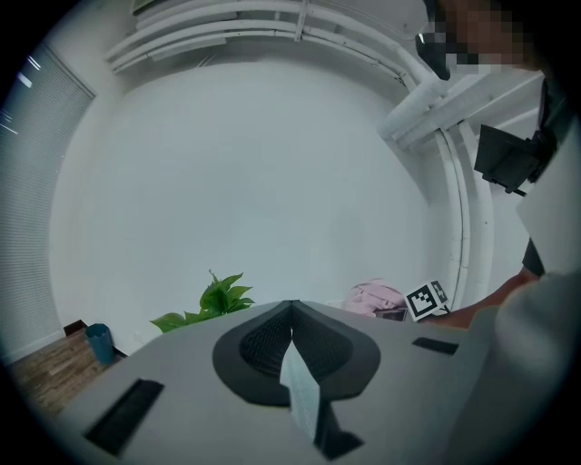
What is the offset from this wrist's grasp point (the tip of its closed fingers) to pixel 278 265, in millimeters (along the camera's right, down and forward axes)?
(-60, 100, 532)

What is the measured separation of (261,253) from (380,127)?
1203mm

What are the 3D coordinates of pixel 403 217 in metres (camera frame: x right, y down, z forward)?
(0.792, -0.112, 0.783)

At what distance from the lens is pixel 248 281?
617 mm

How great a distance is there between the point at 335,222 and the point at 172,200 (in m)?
0.87

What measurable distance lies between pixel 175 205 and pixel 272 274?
61.0cm

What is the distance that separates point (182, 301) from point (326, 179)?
3.277ft

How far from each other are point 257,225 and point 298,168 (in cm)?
36.7

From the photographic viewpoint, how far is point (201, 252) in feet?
1.93

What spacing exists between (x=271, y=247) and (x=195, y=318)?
434 millimetres

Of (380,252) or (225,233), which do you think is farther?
(380,252)

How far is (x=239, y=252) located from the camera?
2.023 feet

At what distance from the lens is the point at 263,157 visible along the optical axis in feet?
2.15

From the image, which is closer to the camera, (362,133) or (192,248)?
(192,248)

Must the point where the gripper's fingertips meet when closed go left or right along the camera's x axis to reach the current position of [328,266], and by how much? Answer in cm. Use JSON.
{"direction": "right", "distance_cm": 19.3}

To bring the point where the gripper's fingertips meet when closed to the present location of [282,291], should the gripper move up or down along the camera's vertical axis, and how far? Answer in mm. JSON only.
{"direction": "down", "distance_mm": 228}

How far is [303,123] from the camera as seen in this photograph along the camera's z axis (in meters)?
0.70

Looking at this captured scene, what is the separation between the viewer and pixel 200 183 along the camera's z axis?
0.60 meters

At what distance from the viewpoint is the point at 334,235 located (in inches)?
27.26

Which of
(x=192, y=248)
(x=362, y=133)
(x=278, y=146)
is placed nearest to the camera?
(x=192, y=248)

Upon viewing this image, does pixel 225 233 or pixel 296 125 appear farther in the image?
pixel 296 125

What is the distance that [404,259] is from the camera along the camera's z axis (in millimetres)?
771

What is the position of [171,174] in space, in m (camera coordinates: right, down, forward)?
(-0.645, -0.322, 0.576)

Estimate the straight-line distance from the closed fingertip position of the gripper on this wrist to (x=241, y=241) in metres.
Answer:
0.56

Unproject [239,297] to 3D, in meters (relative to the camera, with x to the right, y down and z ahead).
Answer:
(-0.157, 0.201, 0.393)

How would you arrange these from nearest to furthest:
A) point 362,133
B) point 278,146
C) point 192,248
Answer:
point 192,248 → point 278,146 → point 362,133

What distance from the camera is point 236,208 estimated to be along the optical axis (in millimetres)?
624
